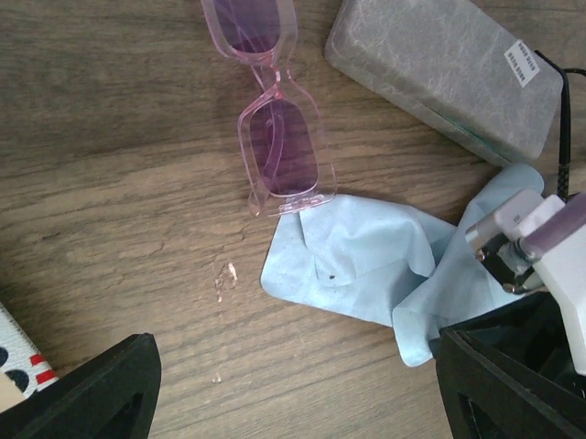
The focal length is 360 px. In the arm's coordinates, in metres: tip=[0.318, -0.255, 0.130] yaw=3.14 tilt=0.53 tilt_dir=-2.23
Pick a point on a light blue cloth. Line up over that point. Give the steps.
Light blue cloth: pixel (366, 261)
Spot straight below the gripper: (228, 278)
Offset right in the image ≈ 0.089 m
Offset up in the image ≈ 0.006 m
Image right, in the arm's axes = (cos(yaw), sin(yaw)) = (cos(3.14), sin(3.14)) = (-1.000, 0.002)
Image up, in the arm's axes = (-sin(yaw), cos(yaw)) = (-0.002, -1.000)
Move = offset right · image right + offset up · image up = 0.089 · (-1.000, 0.002) + 0.006 · (-0.002, -1.000) = (-0.089, -0.006) m
Target = tip + move = (0.318, -0.255) + (-0.089, -0.006) = (0.229, -0.261) m
Length of the move = √((-0.089)² + (-0.006)²) = 0.089 m
Lined up before moving (within 0.02 m)? 0.089 ≥ 0.02, so no
